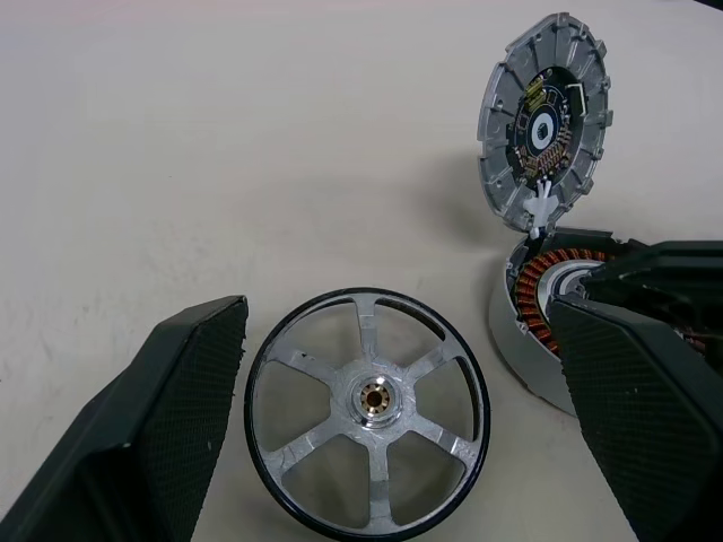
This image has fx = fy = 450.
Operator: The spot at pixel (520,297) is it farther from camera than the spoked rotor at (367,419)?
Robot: yes
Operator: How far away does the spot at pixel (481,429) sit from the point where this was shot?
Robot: 13.9 centimetres
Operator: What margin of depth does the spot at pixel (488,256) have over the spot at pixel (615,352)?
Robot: 15.3 centimetres
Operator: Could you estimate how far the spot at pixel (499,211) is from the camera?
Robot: 18.7 centimetres
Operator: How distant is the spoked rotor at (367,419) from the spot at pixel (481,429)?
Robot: 3.7 centimetres
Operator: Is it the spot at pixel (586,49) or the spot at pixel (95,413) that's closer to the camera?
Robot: the spot at pixel (95,413)
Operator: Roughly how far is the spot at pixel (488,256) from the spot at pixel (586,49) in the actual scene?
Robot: 10.4 centimetres
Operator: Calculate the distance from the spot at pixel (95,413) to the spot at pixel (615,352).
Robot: 8.4 centimetres
